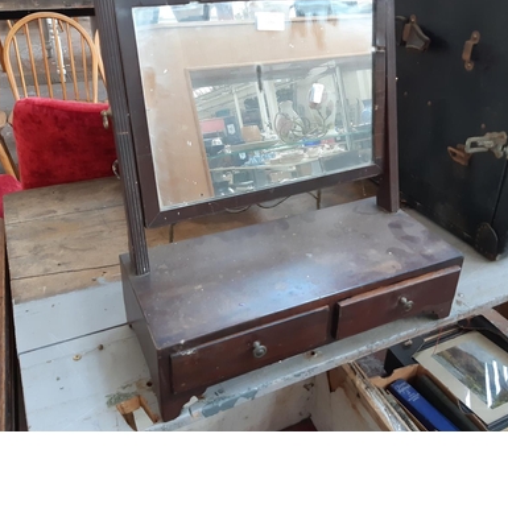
Comparing the wooden mirror frame at x=137, y=122 and the trunk latch at x=491, y=147, the more distant object is the trunk latch.
The difference in camera distance, the spot at pixel x=416, y=368 minus the spot at pixel x=191, y=300, is 693 millimetres.
The distance from the mirror glass at x=256, y=94 to the trunk latch at x=491, y=147 is 450 millimetres.
The distance between the lens and the mirror glass at x=256, y=94 is 1199 millimetres.
In this image, the depth of the spot at pixel x=98, y=301 is roughly 1273 millimetres.
The spot at pixel x=198, y=403 lies at roughly 1111 millimetres from the camera.
The distance of the wooden mirror frame at x=137, y=122 from the spot at pixel x=416, y=368 is about 1040 millimetres.
